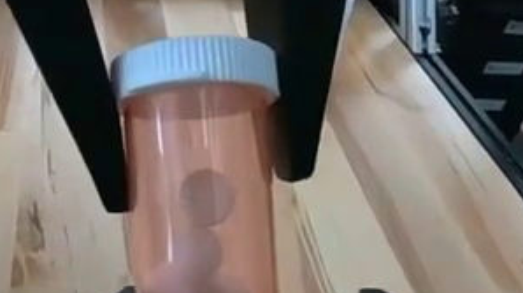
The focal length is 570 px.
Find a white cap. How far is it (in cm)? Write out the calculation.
Position in the image: (181, 60)
Edges: (113, 68), (274, 66)
Size in the image = √((274 - 113)² + (68 - 66)²) = 161 px
True size ≈ 2.7 cm
Depth = focal length × true size / size in the image = 570 × 2.7 / 161 = 9.6 cm
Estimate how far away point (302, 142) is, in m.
0.109
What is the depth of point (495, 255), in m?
0.282
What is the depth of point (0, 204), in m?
0.265
